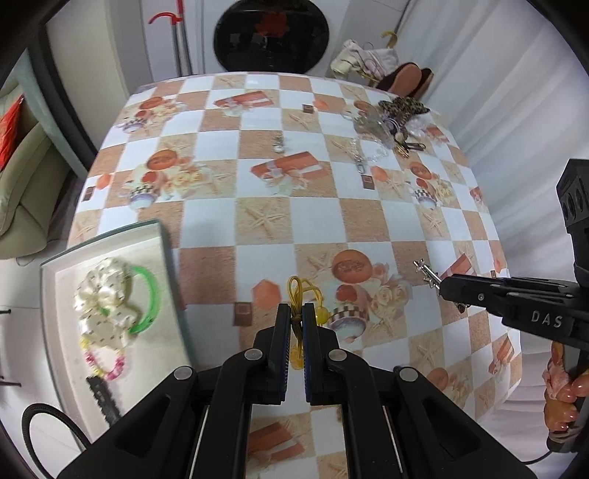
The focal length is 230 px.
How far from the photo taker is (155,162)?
0.267 metres

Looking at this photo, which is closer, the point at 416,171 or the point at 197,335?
the point at 197,335

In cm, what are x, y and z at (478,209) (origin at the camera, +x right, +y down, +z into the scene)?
(38.7, -9.1, 36.6)

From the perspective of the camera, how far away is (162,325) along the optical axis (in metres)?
0.201

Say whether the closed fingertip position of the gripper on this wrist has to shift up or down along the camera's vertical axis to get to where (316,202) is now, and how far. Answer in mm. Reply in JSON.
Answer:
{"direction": "up", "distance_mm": 99}

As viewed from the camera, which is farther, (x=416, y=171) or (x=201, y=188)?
(x=416, y=171)

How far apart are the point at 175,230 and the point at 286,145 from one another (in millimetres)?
199

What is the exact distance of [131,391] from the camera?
16.3 centimetres

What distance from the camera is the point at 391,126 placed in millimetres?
366

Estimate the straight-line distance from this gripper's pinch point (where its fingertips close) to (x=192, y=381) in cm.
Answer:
8.0

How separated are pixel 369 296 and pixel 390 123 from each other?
33.5 cm

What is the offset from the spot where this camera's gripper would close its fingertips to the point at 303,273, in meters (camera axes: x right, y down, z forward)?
(0.007, -0.011, 0.123)

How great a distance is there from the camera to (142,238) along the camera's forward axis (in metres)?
0.224

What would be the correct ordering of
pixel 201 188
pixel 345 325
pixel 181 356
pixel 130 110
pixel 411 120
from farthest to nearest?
pixel 411 120 → pixel 130 110 → pixel 201 188 → pixel 345 325 → pixel 181 356

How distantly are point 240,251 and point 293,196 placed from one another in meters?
0.099

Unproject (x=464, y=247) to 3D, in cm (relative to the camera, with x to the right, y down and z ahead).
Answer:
(29.1, -0.7, 31.9)

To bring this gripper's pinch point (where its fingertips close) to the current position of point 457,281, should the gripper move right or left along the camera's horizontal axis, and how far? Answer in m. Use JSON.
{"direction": "right", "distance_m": 0.122}

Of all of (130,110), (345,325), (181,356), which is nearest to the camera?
(181,356)

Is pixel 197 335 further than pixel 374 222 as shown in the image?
No

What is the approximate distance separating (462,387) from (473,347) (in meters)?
0.068

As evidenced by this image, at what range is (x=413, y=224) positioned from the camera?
12.17 inches

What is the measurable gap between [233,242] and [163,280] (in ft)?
0.304

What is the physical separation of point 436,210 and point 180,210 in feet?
1.275

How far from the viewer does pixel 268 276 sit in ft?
0.804

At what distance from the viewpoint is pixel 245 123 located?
31.6 centimetres

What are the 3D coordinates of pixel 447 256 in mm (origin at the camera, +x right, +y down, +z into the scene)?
(238, 7, 304)

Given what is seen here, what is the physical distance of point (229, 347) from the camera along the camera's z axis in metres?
0.212
